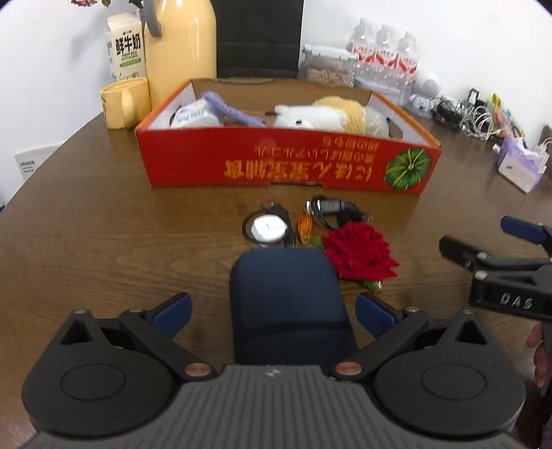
Depth estimate for pixel (231,106), please. Use millimetres. Roughly is fine. 414
Find the depth of pixel (382,66). Use millimetres. Roughly is fine. 517
Camera-wise, pixel (325,242) or pixel (456,85), which is closer? pixel (325,242)
Determine whether pixel (147,222) or pixel (449,328) is closer to the camera. pixel (449,328)
the depth at pixel (374,331), in millimetres? Roughly is fine. 112
What distance is there between pixel (374,331) and pixel (231,106), in millimetres? Roughly is fine. 422
